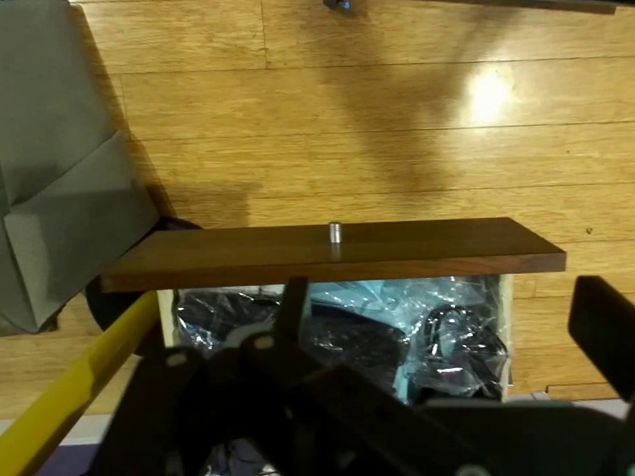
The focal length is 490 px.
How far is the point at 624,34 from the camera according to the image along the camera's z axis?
3.270 ft

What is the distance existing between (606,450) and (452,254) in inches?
11.71

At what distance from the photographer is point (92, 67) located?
1.041 meters

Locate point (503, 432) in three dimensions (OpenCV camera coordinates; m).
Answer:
(0.034, 0.036, 0.087)

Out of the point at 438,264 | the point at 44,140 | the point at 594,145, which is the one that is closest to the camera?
the point at 438,264

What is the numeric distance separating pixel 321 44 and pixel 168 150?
401 millimetres

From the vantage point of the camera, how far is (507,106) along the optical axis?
104.1 cm

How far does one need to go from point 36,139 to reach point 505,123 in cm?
96.7

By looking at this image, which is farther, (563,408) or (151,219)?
(151,219)

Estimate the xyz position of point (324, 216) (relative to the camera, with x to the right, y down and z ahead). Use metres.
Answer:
(0.017, -0.049, 1.116)

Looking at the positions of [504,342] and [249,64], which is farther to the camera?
[249,64]

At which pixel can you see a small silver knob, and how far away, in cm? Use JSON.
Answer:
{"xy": [335, 232], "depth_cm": 41.5}

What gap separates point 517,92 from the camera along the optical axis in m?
1.033

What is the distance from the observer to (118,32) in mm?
1021

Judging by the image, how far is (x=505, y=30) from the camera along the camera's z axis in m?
1.001

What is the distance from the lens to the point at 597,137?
1.053 m

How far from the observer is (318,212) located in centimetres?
111.4

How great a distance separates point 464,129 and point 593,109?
0.289 meters
